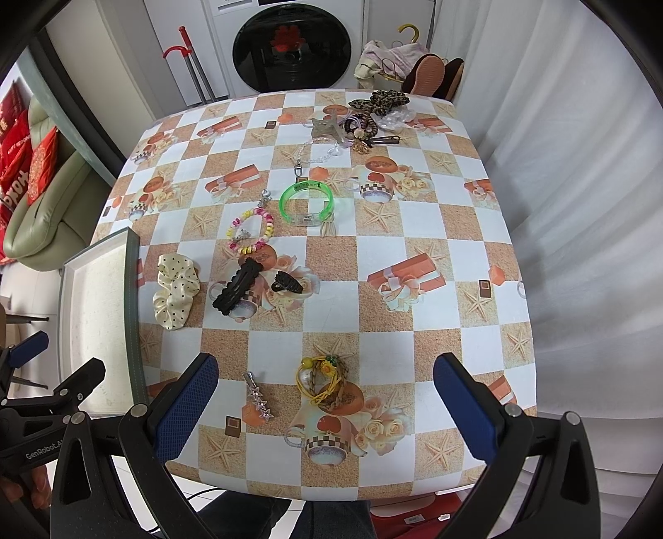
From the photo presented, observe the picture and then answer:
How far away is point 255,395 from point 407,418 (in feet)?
0.584

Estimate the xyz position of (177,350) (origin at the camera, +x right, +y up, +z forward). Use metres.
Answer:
(-0.195, -0.089, 0.289)

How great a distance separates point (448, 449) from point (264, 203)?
1.361 ft

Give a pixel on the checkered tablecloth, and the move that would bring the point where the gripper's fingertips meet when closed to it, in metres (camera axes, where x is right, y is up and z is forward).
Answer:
(381,257), offset (0.072, 0.070, 0.195)

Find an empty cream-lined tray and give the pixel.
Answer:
(97, 315)

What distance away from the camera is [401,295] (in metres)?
0.307

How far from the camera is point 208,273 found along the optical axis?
0.323m

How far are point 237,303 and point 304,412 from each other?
0.156m

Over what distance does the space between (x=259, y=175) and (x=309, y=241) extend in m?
0.151

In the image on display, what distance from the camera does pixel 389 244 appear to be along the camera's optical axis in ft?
1.082

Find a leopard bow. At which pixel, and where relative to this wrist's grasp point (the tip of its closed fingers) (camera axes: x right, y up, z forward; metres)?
(389, 101), offset (0.119, 0.376, 0.250)

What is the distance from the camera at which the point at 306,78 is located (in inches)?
31.66

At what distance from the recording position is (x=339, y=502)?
0.226m

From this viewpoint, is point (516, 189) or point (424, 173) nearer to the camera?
point (424, 173)

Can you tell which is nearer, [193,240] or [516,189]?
[193,240]

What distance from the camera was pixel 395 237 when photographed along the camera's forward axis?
0.333 meters

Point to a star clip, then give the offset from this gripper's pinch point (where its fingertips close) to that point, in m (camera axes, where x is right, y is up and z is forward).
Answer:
[257,401], offset (-0.078, -0.098, 0.133)

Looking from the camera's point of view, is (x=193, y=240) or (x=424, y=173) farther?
(x=424, y=173)

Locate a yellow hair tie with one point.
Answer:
(325,382)

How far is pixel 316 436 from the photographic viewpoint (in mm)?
252

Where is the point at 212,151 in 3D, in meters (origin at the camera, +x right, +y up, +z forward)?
(-0.213, 0.249, 0.404)

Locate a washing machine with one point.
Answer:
[290,46]

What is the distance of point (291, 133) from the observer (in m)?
0.409
